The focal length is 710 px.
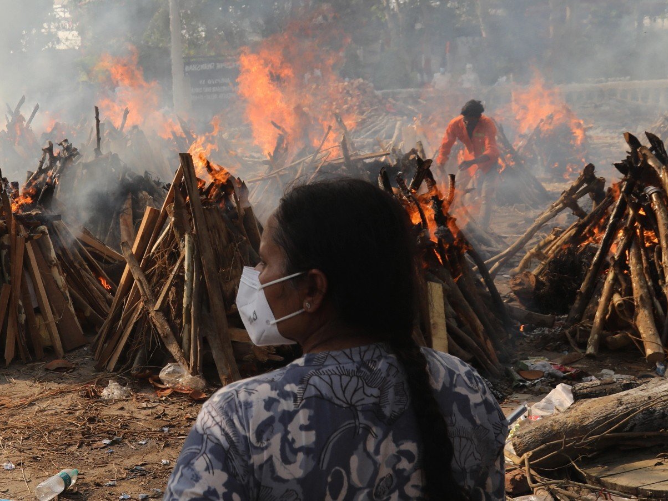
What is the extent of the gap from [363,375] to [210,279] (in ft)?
15.7

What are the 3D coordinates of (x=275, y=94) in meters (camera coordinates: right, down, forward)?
(-2.19, -5.88, 26.90)

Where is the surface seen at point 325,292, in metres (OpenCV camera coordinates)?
(-0.02, 0.08, 1.33)

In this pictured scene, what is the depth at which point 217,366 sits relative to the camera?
19.1 ft

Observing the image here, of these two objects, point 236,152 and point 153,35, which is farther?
point 153,35

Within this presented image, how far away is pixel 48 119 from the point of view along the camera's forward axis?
98.0 feet

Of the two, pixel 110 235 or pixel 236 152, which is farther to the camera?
pixel 236 152

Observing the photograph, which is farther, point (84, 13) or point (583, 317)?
point (84, 13)

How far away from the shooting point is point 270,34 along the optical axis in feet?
98.4

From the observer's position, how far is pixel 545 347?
6800mm

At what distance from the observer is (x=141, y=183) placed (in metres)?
10.9

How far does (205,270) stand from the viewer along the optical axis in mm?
5941

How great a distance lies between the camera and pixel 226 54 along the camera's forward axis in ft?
88.9

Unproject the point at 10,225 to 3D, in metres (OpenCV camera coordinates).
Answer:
(-3.17, -0.25, 7.04)

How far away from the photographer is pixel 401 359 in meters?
1.32

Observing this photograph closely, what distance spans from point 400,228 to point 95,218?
9860 mm

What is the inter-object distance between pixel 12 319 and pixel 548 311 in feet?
17.9

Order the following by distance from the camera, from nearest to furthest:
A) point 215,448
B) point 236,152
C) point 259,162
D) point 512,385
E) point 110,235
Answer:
point 215,448, point 512,385, point 110,235, point 259,162, point 236,152

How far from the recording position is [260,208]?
11.8 metres

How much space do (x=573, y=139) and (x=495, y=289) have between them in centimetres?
1405

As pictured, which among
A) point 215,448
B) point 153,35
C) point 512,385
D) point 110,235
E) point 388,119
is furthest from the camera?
point 153,35

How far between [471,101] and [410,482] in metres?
10.8

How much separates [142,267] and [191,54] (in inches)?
1057
